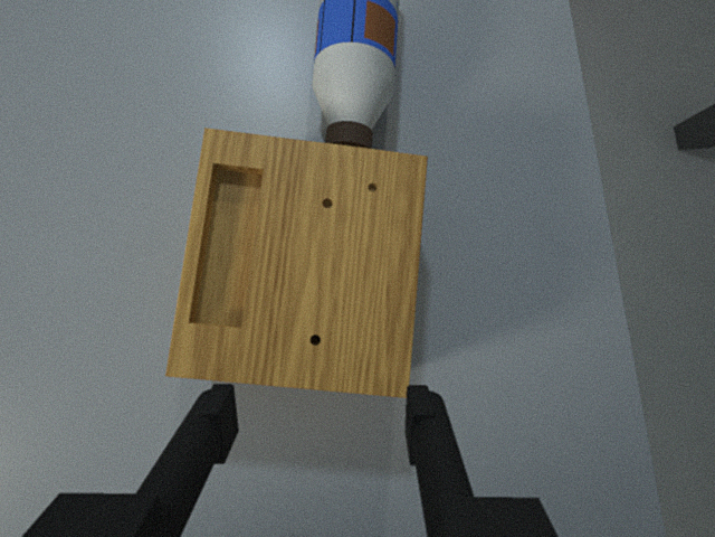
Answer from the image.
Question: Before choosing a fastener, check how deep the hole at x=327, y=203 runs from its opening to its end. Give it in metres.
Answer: 0.004

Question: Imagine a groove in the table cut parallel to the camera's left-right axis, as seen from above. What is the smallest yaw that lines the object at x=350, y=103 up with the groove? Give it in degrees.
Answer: 86

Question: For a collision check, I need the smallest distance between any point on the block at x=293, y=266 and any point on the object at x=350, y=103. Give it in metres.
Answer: 0.015

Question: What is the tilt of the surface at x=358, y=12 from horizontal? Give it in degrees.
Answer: 2

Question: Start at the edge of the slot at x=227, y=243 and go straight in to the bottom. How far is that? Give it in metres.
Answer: 0.009

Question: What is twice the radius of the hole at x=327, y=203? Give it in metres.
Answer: 0.005

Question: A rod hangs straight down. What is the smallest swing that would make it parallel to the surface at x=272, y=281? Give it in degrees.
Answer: 90

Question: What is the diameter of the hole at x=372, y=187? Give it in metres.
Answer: 0.005

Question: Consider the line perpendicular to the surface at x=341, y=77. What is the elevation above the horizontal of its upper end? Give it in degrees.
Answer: 58

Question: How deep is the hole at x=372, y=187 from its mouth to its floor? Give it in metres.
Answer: 0.003

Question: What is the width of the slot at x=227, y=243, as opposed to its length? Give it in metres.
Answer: 0.026

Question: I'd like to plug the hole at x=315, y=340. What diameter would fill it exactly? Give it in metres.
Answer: 0.005

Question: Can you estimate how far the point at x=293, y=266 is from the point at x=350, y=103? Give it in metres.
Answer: 0.110

